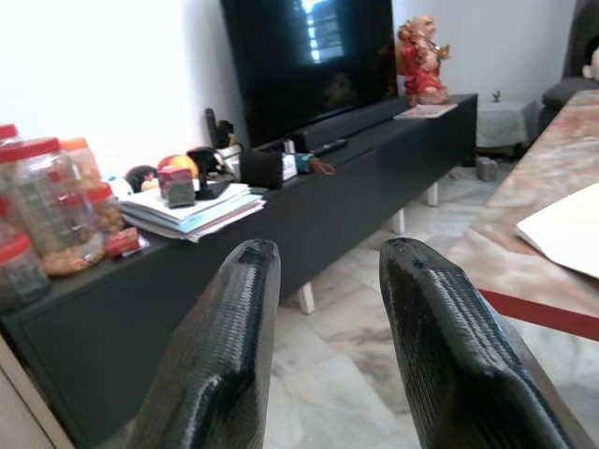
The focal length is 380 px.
> distance from camera to point (49, 401)? (in mm) Number only.
677
> Give me the range from the camera to point (101, 208). (in mm) Number only.
860
> Point (583, 224) is how far from point (581, 159)? (in mm) Number only.
228
> Out of point (567, 297) and point (45, 392), which is closer in?
point (567, 297)
> For the log: distance between point (101, 208) and point (45, 392)? (in mm) Number only.
384
